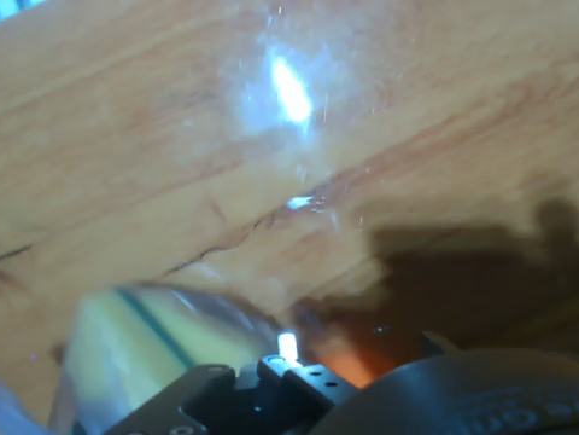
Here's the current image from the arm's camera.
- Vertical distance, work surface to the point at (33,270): 0 millimeters
